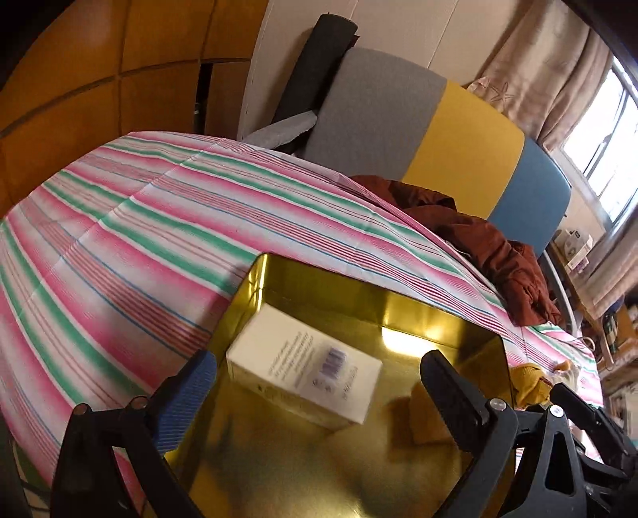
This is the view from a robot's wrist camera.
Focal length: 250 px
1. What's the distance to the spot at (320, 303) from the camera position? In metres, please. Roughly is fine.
0.23 m.
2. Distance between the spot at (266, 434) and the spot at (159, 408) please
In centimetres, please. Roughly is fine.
12 cm.
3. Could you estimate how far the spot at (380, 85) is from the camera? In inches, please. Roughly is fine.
25 in.
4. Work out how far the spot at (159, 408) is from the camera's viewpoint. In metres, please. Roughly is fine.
0.06 m.
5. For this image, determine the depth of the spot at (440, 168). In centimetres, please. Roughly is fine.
74 cm.
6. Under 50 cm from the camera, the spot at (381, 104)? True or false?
False.
